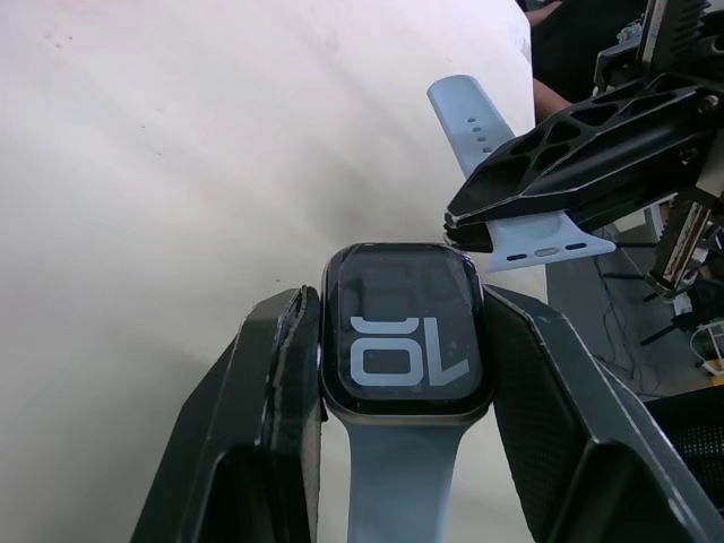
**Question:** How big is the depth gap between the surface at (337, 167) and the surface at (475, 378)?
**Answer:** 14.4 cm

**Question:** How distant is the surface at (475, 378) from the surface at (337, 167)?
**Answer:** 16.5 cm

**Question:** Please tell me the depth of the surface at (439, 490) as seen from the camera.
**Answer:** 8.8 cm

